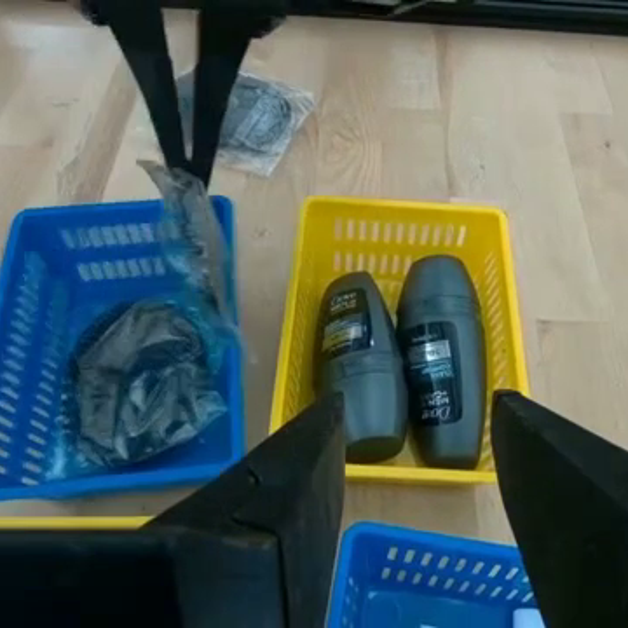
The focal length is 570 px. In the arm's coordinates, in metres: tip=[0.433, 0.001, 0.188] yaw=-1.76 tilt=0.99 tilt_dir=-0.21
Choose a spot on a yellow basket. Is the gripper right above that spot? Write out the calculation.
Yellow basket: pixel (361, 234)
Going straight down, the gripper lands at: (374, 591)
Gap right in the image ≈ -0.007 m
Gap up in the image ≈ 0.178 m
Image right, in the arm's axes = (cos(yaw), sin(yaw)) = (cos(-1.76), sin(-1.76)) = (-0.188, -0.982)
Image up, in the arm's axes = (-sin(yaw), cos(yaw)) = (0.982, -0.188)
Move = gap right * image right + gap up * image up = -0.007 * (-0.188, -0.982) + 0.178 * (0.982, -0.188) = (0.176, -0.027) m
Goal = tip + move = (0.433, 0.001) + (0.176, -0.027) = (0.609, -0.026) m
Distance to move = sqrt(0.176^2 + (-0.027)^2) = 0.178 m
Lined up (within 0.02 m)? 0.178 >= 0.02, so no
